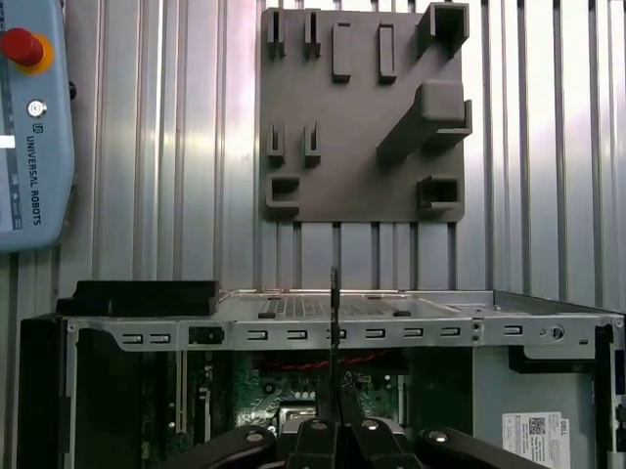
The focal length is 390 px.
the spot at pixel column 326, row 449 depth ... 0.102 m
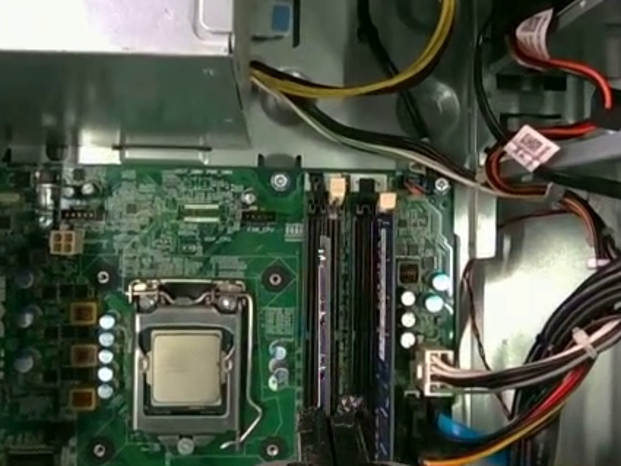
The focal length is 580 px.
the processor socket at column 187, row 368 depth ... 0.250 m
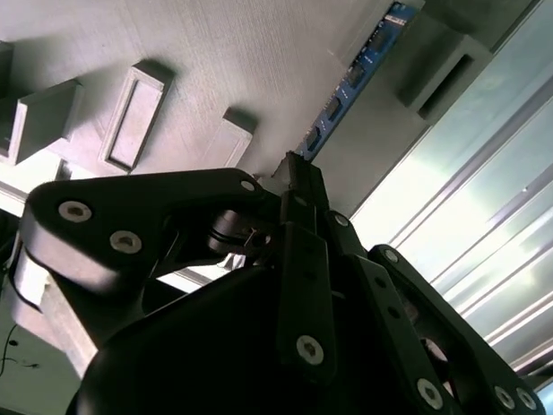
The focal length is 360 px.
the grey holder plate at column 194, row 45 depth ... 0.163 m
